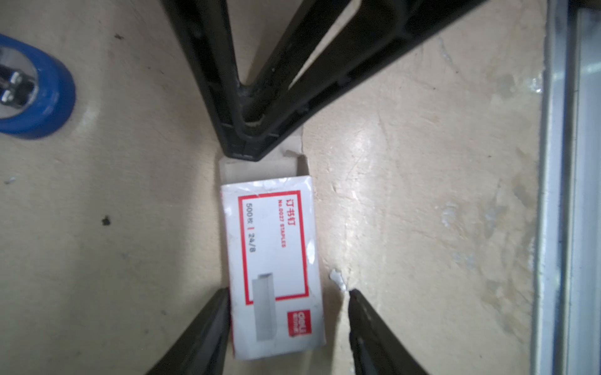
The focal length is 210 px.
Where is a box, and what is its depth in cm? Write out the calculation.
Position in the image: (268, 207)
Edges: (229, 271), (318, 264)
Span in the image = sqrt((318 - 229)^2 + (271 - 264)^2) = 89 px
Real span ≈ 3.7 cm
Distance from the camera = focal length * real span / span in the image = 210 * 3.7 / 89 = 8.7 cm
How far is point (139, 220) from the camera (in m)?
0.10
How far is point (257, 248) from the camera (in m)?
0.09
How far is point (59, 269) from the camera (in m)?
0.09
